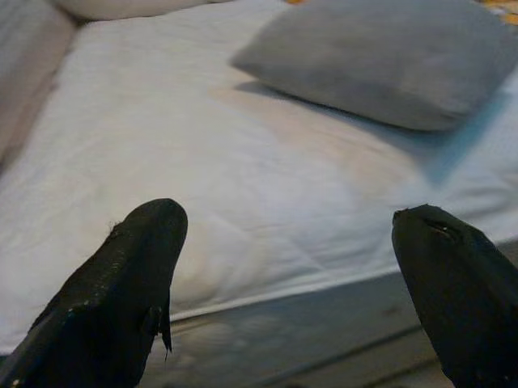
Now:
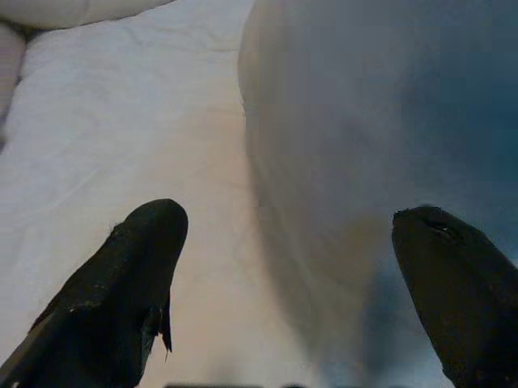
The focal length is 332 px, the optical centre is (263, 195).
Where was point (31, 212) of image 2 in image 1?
[69, 121]
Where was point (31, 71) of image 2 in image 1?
[79, 46]
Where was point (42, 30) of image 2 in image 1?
[90, 20]
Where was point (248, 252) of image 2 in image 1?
[192, 144]
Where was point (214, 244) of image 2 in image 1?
[174, 140]
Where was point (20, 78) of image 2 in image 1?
[71, 50]
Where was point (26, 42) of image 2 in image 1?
[78, 28]
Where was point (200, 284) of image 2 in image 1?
[160, 156]
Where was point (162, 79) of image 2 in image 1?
[170, 57]
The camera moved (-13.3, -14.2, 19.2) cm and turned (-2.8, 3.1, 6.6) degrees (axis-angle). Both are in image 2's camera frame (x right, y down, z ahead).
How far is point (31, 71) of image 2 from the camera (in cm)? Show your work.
In image 1: (79, 46)
Lens distortion: small
With the camera's turn undone = (79, 46) rotated by (2.8, -3.1, -6.6) degrees = (32, 45)
Shift in y = 45 - 71 = -26 px
Pixels from centre = 45 - 195 = -150 px
Depth = (focal length * move down - pixels from centre * move ahead) / shift = (332 * (-14.2) - (-150) * 19.2) / (-26) = (-4714.4 - (-2880)) / (-26) = -1834.4 / (-26) = 70.6 cm
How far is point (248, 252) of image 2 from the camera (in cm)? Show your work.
In image 1: (192, 144)
Lens distortion: small
With the camera's turn undone = (192, 144) rotated by (2.8, -3.1, -6.6) degrees = (166, 136)
Shift in y = 136 - 252 = -116 px
Pixels from centre = 136 - 195 = -59 px
Depth = (focal length * move down - pixels from centre * move ahead) / shift = (332 * (-14.2) - (-59) * 19.2) / (-116) = (-4714.4 - (-1132.8)) / (-116) = -3581.6 / (-116) = 30.9 cm
